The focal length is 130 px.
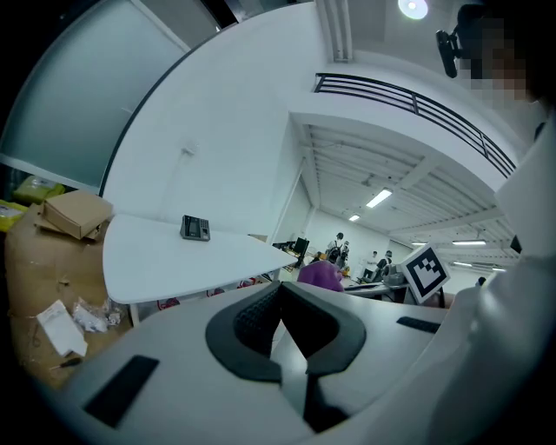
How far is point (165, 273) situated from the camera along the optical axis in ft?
1.01

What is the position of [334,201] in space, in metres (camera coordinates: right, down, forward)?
(2.130, -0.775, 4.831)

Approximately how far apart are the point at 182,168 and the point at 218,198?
41.1 centimetres

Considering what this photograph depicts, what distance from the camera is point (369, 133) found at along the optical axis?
124.0 cm

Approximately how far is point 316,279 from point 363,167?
115.99 inches

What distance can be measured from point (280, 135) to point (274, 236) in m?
1.79

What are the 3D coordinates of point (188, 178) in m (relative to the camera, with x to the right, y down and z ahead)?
(-0.612, -0.290, 0.767)

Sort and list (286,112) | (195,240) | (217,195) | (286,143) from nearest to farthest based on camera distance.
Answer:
(195,240) → (217,195) → (286,112) → (286,143)

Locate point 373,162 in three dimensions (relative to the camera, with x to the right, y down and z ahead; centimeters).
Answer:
(176.4, -109.4, 203.4)

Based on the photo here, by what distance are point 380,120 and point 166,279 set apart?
214.4 centimetres

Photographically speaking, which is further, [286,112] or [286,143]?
[286,143]

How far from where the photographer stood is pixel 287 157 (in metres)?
1.94

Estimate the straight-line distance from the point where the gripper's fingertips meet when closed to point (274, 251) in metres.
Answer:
1.04

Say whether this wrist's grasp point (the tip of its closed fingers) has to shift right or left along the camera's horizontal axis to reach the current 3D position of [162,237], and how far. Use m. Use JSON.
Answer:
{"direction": "left", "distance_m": 0.548}

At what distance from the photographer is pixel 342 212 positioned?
4747mm

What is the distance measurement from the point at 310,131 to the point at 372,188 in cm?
212.9

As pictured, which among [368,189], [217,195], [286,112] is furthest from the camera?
[368,189]

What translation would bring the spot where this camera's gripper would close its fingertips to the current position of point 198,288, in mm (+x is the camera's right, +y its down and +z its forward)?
(-245, 147, 216)

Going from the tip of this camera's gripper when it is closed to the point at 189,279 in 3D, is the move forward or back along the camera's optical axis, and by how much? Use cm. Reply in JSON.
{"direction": "forward", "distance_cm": 23.4}

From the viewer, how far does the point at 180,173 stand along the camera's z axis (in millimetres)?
697

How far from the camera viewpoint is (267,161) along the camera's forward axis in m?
1.51

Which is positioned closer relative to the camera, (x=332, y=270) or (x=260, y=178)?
(x=332, y=270)

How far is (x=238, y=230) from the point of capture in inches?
58.77

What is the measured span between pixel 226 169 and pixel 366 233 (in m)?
5.42

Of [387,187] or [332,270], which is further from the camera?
[387,187]

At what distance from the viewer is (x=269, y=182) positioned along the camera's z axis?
173.8 centimetres

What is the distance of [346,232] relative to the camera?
190.10 inches
